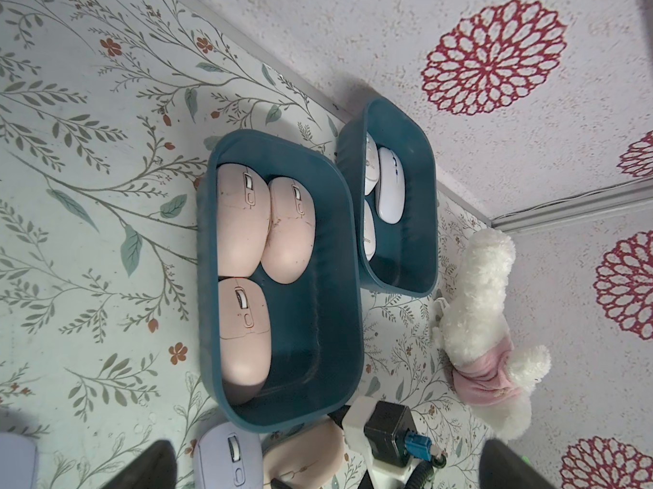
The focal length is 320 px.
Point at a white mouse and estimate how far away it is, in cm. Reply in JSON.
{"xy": [391, 191], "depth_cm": 49.2}
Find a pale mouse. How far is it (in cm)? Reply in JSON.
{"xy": [292, 233], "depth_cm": 34.9}
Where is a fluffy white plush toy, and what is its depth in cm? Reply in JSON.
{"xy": [500, 371], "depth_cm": 47.8}
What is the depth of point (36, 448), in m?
0.207
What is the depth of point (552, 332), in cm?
72.5
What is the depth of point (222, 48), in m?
0.358
